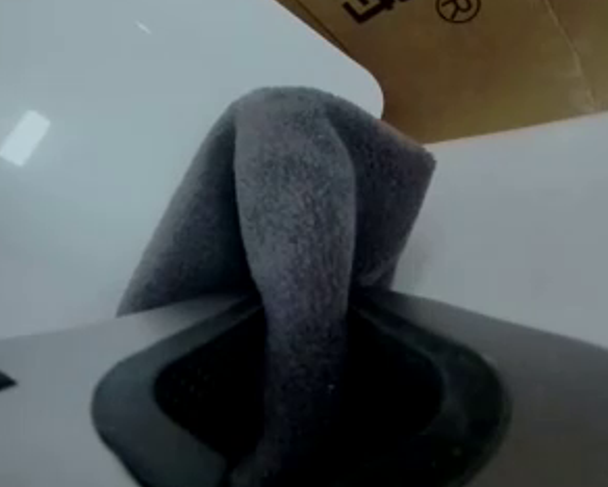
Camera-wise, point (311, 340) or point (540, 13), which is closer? point (311, 340)
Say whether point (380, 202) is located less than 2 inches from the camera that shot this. no
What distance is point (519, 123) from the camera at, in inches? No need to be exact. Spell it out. ten inches
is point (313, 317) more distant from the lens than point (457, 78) no
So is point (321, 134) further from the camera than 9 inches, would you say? no
